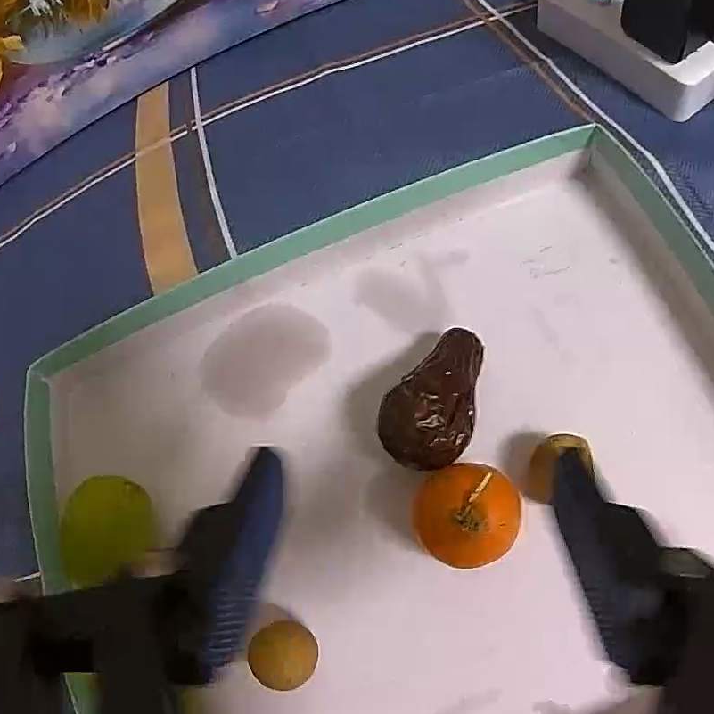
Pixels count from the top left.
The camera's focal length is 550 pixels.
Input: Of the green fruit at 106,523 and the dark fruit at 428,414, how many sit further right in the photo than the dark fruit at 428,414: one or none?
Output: none
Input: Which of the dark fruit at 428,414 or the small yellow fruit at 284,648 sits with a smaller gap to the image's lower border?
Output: the small yellow fruit
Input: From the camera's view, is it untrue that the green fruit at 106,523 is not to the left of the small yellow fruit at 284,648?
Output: yes
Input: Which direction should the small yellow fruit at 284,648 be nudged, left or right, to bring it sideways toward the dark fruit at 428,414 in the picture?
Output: right
